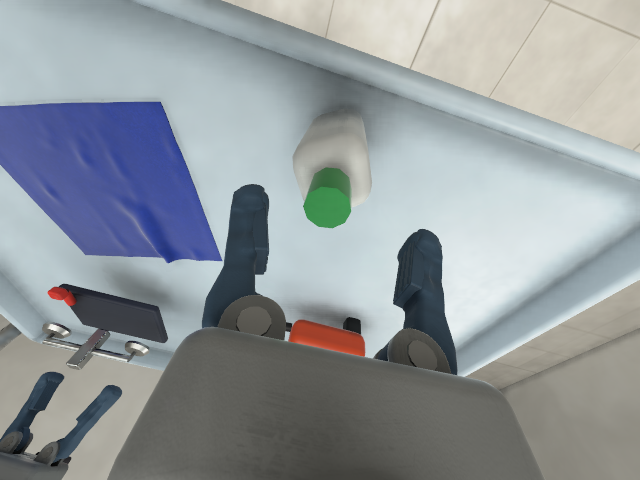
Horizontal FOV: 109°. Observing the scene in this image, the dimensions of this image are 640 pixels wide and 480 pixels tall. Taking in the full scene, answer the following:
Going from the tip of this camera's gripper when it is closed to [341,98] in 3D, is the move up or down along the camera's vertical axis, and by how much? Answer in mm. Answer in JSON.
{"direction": "up", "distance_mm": 132}

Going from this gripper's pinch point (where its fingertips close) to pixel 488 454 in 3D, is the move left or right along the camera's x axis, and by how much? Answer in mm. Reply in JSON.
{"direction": "right", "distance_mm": 21}

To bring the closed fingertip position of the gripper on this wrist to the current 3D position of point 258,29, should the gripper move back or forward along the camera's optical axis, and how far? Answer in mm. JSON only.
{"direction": "forward", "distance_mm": 47}

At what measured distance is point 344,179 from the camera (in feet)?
0.46

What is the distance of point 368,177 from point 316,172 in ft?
0.12

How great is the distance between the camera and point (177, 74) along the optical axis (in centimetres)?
23.2

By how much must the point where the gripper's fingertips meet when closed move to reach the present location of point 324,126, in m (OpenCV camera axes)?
(-0.006, -0.079, 0.057)

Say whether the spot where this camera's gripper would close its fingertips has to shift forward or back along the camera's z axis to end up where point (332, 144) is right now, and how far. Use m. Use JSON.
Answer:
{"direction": "forward", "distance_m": 0.026}

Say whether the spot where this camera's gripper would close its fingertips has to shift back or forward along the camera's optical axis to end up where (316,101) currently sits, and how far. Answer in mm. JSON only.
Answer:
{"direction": "forward", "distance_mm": 111}

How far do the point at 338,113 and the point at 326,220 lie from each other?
0.12 m

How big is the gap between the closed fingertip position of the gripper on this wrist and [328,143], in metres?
0.06

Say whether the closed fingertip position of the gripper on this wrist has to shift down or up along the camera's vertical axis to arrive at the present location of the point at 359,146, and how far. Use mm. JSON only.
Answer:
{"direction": "up", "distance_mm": 51}

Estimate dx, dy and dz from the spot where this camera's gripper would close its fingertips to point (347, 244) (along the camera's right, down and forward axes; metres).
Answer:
(0.032, 0.015, 0.222)

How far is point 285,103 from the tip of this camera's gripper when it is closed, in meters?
0.18

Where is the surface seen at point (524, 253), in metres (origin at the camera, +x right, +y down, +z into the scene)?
(0.284, 0.019, 0.321)

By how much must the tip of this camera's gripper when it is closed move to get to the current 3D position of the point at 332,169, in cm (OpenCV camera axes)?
(-0.2, -3.5, 2.2)

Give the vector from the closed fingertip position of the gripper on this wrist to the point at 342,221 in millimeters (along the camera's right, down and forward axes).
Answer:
(4, -2, 15)

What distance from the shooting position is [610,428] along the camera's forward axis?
145.4cm

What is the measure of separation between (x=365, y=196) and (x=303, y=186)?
0.05 m

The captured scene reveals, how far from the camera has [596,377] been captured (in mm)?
1578
